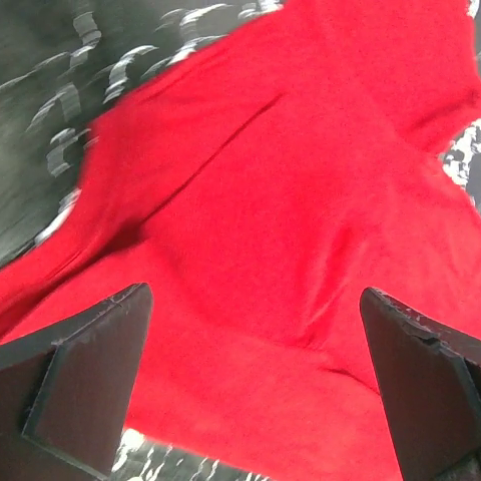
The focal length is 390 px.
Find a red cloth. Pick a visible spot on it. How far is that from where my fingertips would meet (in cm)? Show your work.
Where the fingertips would meet: pixel (256, 294), depth ≈ 14.9 cm
Red cloth: pixel (267, 182), depth ≈ 30.1 cm
Forward = object depth - fingertip depth = 30.1 - 14.9 = 15.2 cm
Right of the fingertips ≈ 0.6 cm
Down from the fingertips ≈ -6.6 cm
Total distance = √(forward² + right² + down²) = √(15.2² + 0.6² + (-6.6)²) = 16.6 cm
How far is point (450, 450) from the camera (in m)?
0.08
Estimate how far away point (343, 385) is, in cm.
38.8
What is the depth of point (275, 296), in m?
0.33
